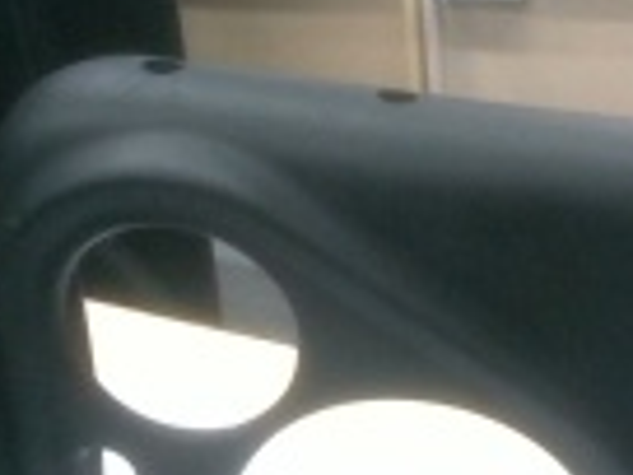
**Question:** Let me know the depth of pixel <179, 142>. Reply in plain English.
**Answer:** 7.5 cm from the camera.

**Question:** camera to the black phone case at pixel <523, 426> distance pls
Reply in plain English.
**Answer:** Looks like 7.7 cm.

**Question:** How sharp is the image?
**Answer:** Blurry and low in detail

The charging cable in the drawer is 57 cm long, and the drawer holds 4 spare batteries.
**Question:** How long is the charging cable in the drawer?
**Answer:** 57 cm

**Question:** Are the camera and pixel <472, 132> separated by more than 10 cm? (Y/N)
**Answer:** N.

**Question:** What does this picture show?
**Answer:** It shows a close-up of a dark, smooth object with a rounded corner and round openings, with bright white showing through them and a beige surface behind.

